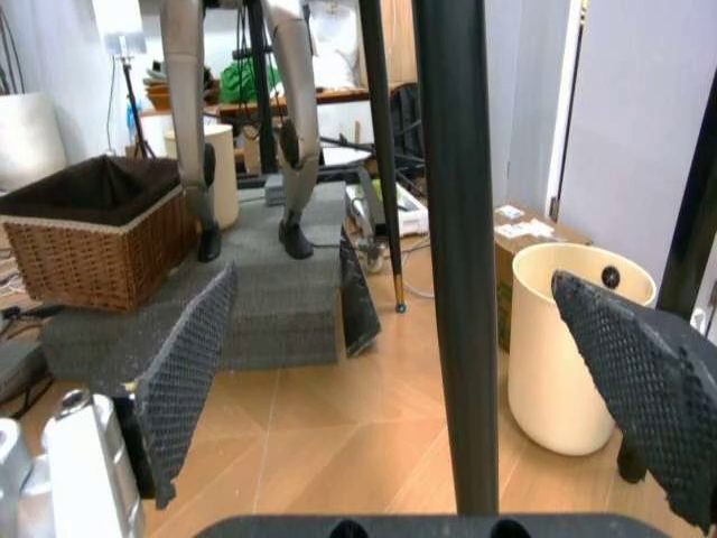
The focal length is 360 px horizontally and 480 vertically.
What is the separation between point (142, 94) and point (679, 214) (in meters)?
2.613

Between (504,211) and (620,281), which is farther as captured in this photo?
(504,211)

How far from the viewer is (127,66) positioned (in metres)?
1.815

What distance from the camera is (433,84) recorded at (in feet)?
0.776

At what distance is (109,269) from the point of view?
0.889 m

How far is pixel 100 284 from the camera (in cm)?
90.3

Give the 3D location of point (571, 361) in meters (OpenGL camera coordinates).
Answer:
(0.353, -0.112, -0.586)

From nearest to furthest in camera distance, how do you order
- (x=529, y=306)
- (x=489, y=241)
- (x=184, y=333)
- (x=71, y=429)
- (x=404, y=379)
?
(x=71, y=429) → (x=184, y=333) → (x=489, y=241) → (x=529, y=306) → (x=404, y=379)

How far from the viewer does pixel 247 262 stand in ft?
3.622

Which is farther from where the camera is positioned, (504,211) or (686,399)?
(504,211)

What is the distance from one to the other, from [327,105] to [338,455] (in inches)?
66.48

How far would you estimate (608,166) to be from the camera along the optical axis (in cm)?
80.1

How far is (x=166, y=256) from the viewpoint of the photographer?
1.049 m

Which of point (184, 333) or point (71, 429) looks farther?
point (184, 333)

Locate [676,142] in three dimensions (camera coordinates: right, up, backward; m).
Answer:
(0.582, 0.173, -0.651)

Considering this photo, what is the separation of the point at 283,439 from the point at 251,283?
38.4 cm

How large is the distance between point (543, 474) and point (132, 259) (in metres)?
0.980

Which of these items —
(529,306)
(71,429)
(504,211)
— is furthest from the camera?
(504,211)

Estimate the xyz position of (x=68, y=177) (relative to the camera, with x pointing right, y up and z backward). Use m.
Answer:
(-0.831, 0.200, -1.034)

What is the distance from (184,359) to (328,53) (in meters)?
2.377

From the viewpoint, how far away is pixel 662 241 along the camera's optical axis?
691 millimetres

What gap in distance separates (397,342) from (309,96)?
0.519 m

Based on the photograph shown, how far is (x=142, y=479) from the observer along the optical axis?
7.5 cm
